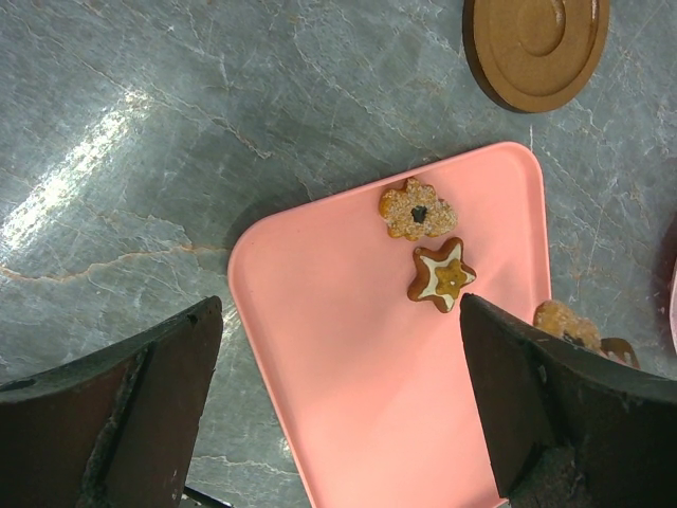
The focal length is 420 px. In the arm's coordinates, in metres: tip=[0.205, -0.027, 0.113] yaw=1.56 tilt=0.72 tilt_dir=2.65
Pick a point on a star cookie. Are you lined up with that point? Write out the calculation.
Star cookie: at (442, 275)
Where the gripper would land, going straight down: (274, 250)
Offset right in the picture ≈ 0.107 m
Offset up in the picture ≈ -0.024 m
Picture right, in the arm's axes = (cos(yaw), sin(yaw)) = (cos(1.56), sin(1.56)) = (0.011, 1.000)
Picture up, in the arm's axes = (-sin(yaw), cos(yaw)) = (-1.000, 0.011)
Move = offset right · picture right + offset up · picture up = 0.107 · (0.011, 1.000) + (-0.024) · (-1.000, 0.011) = (0.025, 0.107) m
Goal = tip + move = (0.205, -0.027) + (0.025, 0.107) = (0.230, 0.080) m
Length of the move = √(0.025² + 0.107²) = 0.110 m
Lined up (within 0.02 m)? 0.110 ≥ 0.02, so no
